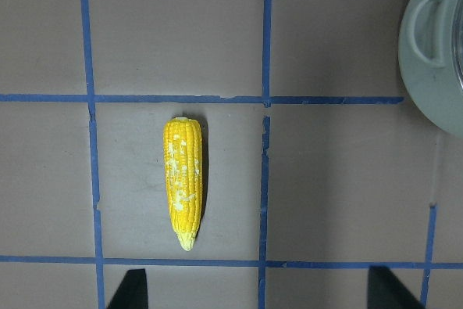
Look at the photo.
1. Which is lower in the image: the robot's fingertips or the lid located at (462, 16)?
the robot's fingertips
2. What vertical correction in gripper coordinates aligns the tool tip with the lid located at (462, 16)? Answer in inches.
6.5 inches up
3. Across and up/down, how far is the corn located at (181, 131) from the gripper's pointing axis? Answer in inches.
2.8 inches to the left and 1.7 inches up
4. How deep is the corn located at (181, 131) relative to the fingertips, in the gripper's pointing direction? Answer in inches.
12.3 inches
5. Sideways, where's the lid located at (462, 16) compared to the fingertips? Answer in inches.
8.7 inches to the right
